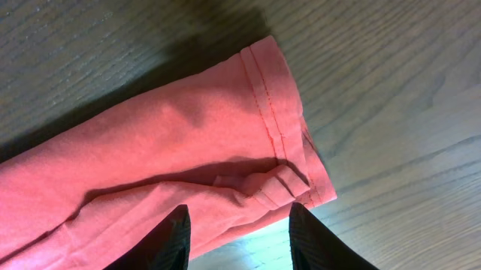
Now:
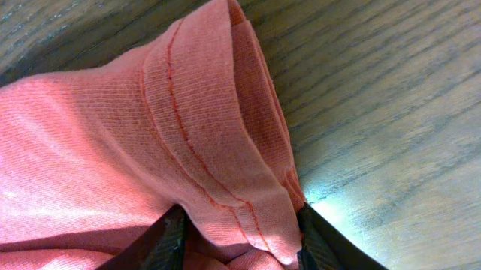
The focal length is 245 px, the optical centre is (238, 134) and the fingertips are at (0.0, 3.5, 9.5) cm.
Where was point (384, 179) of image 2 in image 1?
[334, 129]
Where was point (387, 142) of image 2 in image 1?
[334, 108]
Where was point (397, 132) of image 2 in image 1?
[339, 102]
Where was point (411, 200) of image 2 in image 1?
[349, 139]
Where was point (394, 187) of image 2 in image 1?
[339, 133]
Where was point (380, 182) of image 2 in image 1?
[332, 131]
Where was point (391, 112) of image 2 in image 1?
[335, 92]
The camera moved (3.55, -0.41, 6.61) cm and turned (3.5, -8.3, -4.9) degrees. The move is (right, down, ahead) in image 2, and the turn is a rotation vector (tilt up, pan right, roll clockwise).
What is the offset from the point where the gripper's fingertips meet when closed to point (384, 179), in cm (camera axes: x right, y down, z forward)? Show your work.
In image 1: (334, 129)
Lens distortion: small
Corrected for the turn = (334, 129) rotated by (-3.5, 8.3, 4.9) degrees = (377, 155)
Parallax in y = 155 − 179 = -24 px
Pixels from centre = 155 − 134 = 21 px
Depth = (focal length × move down − pixels from centre × move ahead) / parallax = (245 × (-0.41) − 21 × 6.61) / (-24) = (-100.45 − 138.81) / (-24) = -239.26 / (-24) = 10.0 cm
Right of the camera = (x − centre x) × depth / focal length = (384 − 238) × 10.0 / 245 = 6.0 cm
Down from the camera = (y − centre y) × depth / focal length = (179 − 134) × 10.0 / 245 = 1.8 cm
From the fingertips = (right, down, depth) − fingertips = (6.0, 1.8, 10.0) − (0.0, 3.5, 9.5) = (6.0, -1.7, 0.5) cm
Between the fingers? no
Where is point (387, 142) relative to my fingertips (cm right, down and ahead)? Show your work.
In image 1: (334, 108)
Lens distortion: small
Corrected for the turn = (334, 108) rotated by (-3.5, 8.3, 4.9) degrees = (379, 132)
Parallax in y = 132 − 142 = -10 px
Pixels from centre = 132 − 134 = -2 px
Depth = (focal length × move down − pixels from centre × move ahead) / parallax = (245 × (-0.41) − (-2) × 6.61) / (-10) = (-100.45 − (-13.22)) / (-10) = -87.23 / (-10) = 8.7 cm
Right of the camera = (x − centre x) × depth / focal length = (387 − 238) × 8.7 / 245 = 5.3 cm
Down from the camera = (y − centre y) × depth / focal length = (142 − 134) × 8.7 / 245 = 0.3 cm
From the fingertips = (right, down, depth) − fingertips = (5.3, 0.3, 8.7) − (0.0, 3.5, 9.5) = (5.3, -3.2, -0.8) cm
Between the fingers? no
